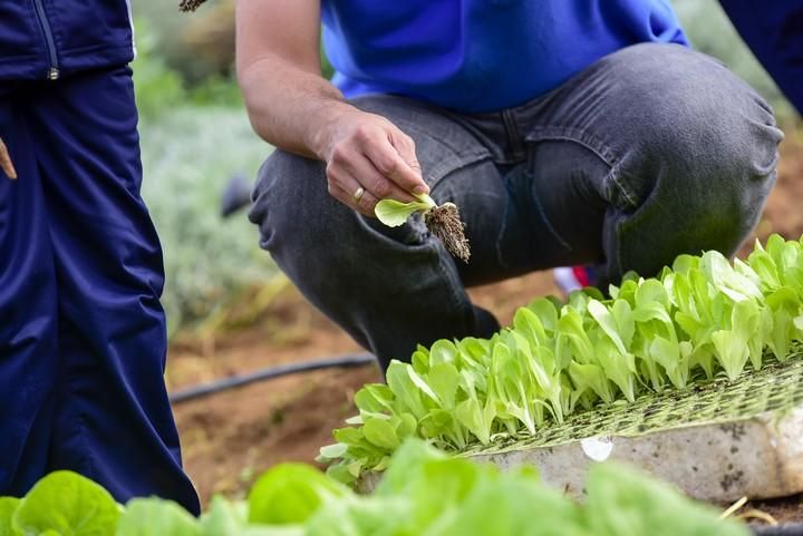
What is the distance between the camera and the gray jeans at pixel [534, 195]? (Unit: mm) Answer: About 2256 mm from the camera.
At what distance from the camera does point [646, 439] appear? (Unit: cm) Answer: Depth: 173.6 cm.
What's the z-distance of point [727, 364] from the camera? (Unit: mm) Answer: It's 1845 mm away.
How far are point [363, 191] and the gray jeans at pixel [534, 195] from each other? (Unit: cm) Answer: That's roughly 40.5 cm.
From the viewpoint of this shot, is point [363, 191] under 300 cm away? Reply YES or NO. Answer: YES
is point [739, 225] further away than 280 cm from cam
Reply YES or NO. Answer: NO
